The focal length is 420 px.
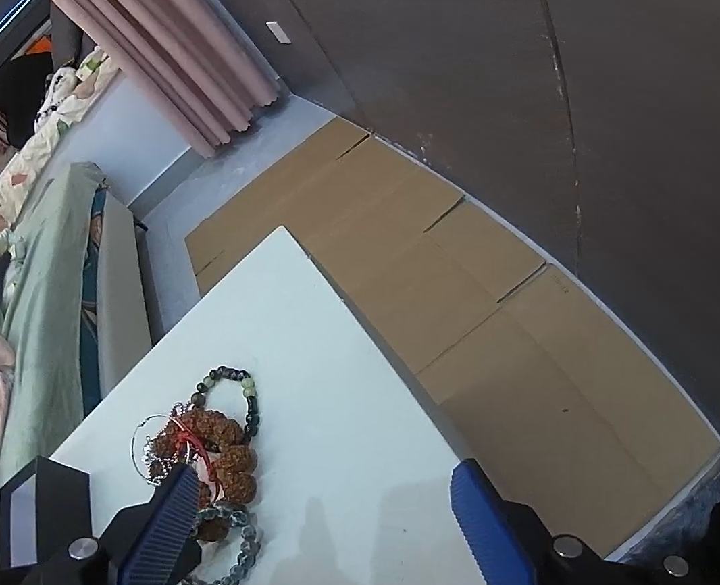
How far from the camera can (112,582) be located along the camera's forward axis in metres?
0.06

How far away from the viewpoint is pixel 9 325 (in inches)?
26.56

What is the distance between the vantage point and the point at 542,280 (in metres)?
0.72

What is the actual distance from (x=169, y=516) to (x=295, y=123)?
5.191 ft

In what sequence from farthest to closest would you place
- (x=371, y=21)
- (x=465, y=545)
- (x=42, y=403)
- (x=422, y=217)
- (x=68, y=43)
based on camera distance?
(x=68, y=43)
(x=422, y=217)
(x=371, y=21)
(x=42, y=403)
(x=465, y=545)

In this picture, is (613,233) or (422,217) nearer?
(613,233)

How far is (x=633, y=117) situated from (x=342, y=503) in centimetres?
44.9

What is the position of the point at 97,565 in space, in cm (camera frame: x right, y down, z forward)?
(-5.3, 5.3, 5.7)

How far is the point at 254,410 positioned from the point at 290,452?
4.2 centimetres

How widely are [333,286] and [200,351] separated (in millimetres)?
124

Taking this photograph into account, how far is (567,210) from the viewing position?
58.7cm

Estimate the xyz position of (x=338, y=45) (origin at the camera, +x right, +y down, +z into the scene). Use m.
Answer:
(-0.037, -0.607, 0.883)

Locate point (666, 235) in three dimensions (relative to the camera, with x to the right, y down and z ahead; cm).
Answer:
(37.3, -8.5, 40.0)

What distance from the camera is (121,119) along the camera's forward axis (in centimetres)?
139.4

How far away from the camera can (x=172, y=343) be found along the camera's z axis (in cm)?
34.1

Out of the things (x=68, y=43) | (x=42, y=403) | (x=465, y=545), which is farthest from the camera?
(x=68, y=43)

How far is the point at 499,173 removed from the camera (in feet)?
2.35

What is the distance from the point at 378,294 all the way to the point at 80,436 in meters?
0.64

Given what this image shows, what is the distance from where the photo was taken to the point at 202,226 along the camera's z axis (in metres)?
1.36

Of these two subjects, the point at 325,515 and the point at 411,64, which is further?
the point at 411,64

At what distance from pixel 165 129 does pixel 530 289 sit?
5.064ft

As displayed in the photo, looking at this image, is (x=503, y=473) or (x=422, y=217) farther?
(x=422, y=217)

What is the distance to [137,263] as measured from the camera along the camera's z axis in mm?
1230
